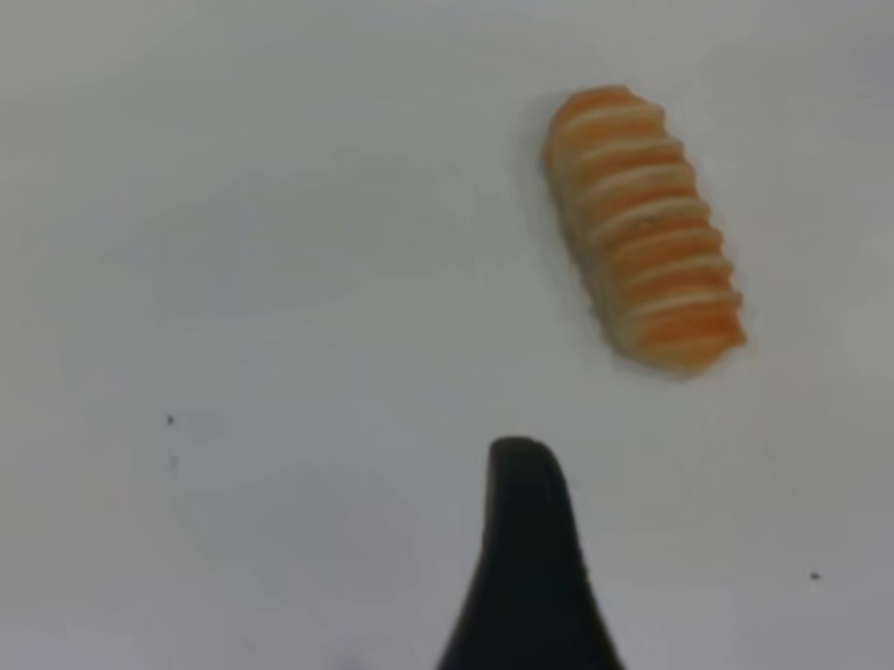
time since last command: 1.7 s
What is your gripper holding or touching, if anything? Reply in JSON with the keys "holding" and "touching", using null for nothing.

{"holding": null, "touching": null}

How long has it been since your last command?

It has been 1.7 s since my last command.

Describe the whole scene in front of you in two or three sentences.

I'm looking at a pale, mostly bare surface with a few small dark specks on it. An oblong, ridged orange-brown item, which looks like a piece of bread or a toy version of one, lies in the upper right part of the view. A dark, blurry shape, probably part of my gripper, enters from the bottom.

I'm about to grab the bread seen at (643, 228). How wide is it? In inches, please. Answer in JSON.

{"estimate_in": 2.5}

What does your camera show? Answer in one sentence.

An orange-brown, ridged object with pale stripes lies on a plain light grey surface, with a dark finger-like shape reaching in from the bottom edge.

